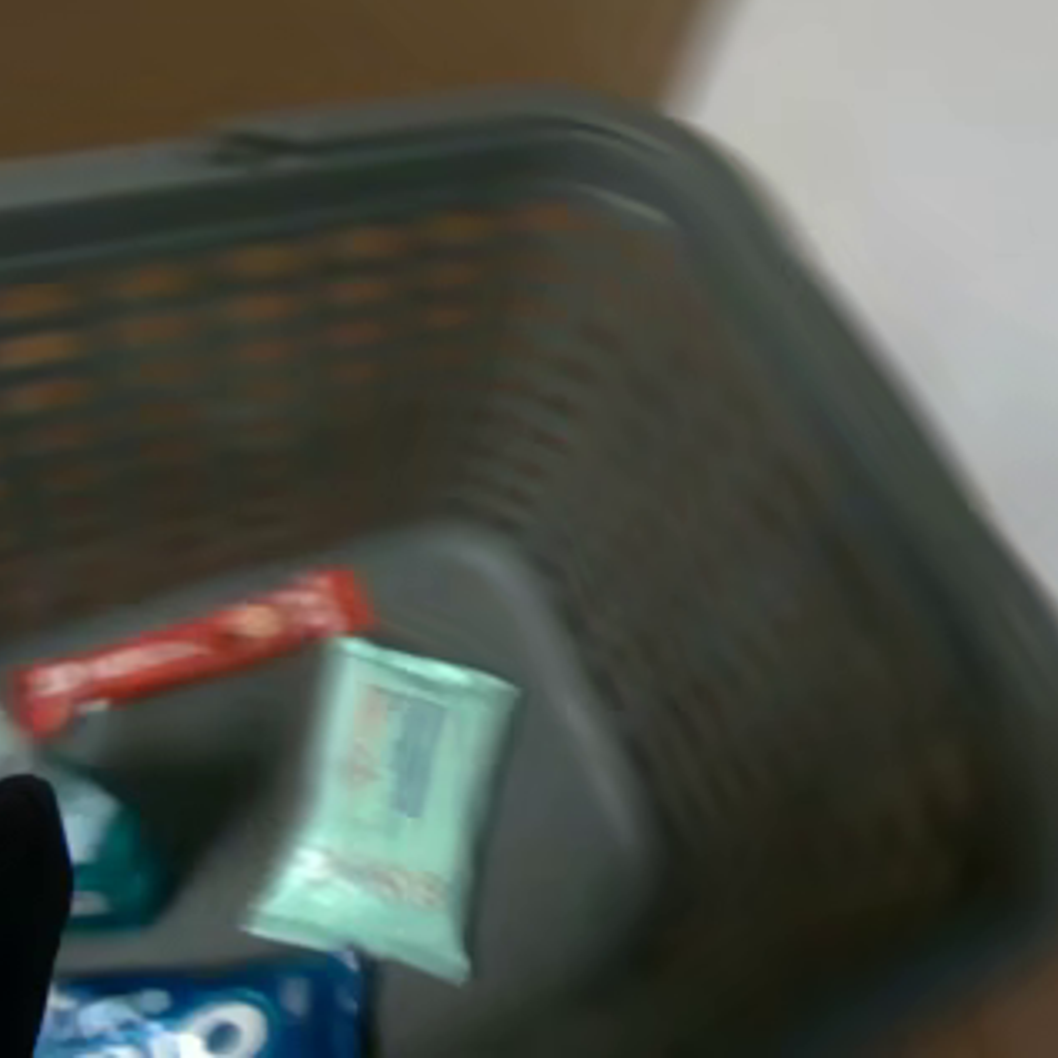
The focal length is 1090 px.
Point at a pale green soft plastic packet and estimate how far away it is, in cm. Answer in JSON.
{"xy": [372, 879], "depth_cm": 43.8}
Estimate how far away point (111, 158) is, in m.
0.32
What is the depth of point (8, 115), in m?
0.47
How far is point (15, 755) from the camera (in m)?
0.45
